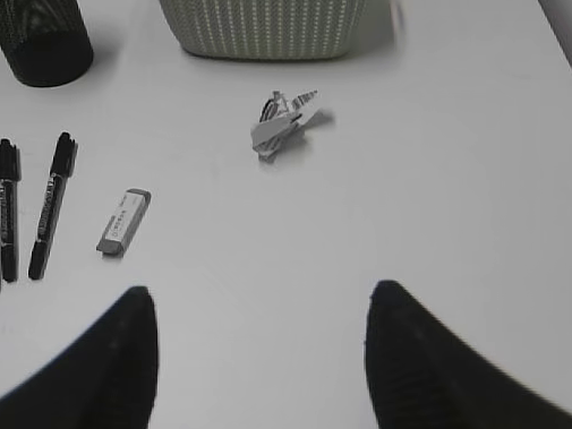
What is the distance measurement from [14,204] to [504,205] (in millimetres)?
366

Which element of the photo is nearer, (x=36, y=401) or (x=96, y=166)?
(x=36, y=401)

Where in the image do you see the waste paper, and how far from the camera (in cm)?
(282, 123), 43.3 cm

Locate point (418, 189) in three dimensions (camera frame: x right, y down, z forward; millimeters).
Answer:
(100, -19, 422)

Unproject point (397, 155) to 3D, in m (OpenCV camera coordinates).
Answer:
(0.088, -0.047, 0.443)

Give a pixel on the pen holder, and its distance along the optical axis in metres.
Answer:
(32, 19), 0.455 metres

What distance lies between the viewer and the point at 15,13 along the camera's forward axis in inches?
17.59

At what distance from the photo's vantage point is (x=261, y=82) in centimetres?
50.3

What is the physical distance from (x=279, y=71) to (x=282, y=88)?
0.024m

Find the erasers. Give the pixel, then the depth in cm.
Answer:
[124,220], 39.7 cm

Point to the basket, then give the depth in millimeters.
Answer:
(269,8), 466 millimeters

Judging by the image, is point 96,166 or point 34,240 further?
point 96,166

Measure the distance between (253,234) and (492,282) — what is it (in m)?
0.165

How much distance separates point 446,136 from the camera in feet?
1.494

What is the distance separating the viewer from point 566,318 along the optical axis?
357 millimetres

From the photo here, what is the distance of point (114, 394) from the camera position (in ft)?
0.289

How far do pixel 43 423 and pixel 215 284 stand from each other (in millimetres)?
307

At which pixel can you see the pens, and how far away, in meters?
(9, 216), 0.406 meters

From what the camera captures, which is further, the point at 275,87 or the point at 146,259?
the point at 275,87

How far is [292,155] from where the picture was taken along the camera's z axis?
447 mm

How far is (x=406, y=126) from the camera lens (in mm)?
464

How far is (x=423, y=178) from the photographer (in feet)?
1.407
